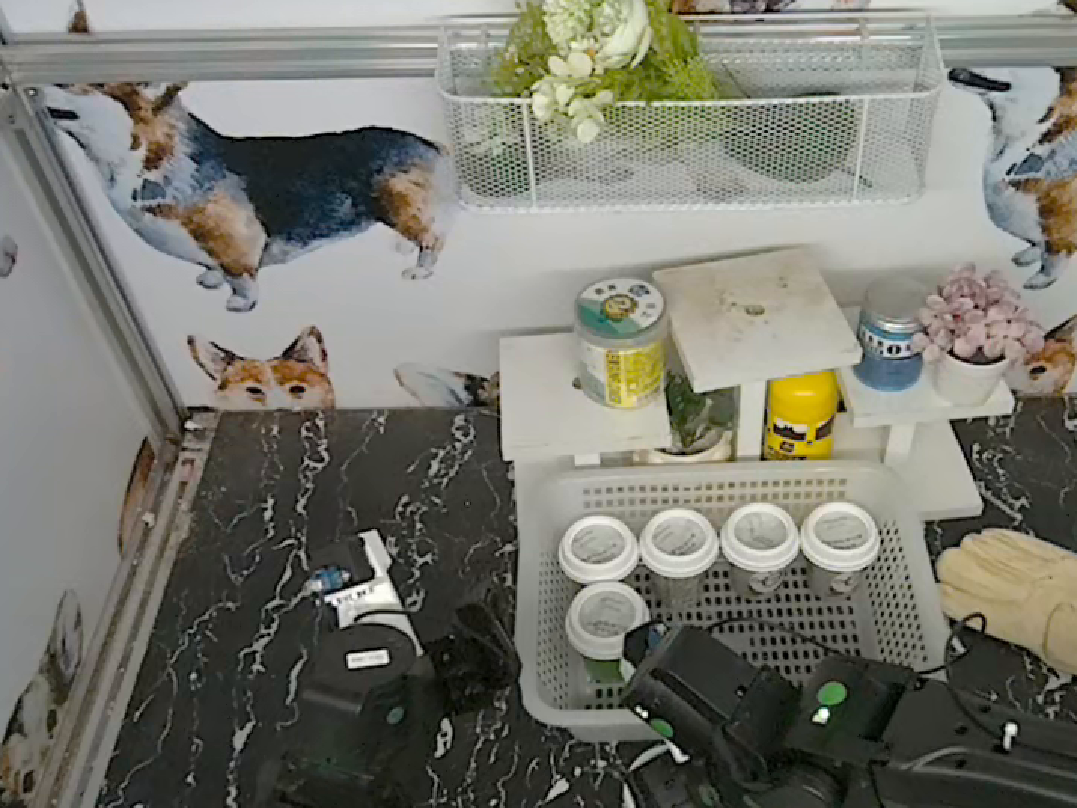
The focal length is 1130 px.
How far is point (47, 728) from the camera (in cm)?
102.7
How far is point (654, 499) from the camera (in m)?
1.06
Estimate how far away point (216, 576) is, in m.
1.10
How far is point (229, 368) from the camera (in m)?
1.23
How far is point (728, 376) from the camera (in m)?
0.96
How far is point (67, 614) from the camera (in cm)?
106.4
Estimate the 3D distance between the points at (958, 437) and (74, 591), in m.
0.90
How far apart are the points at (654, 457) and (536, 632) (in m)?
0.22
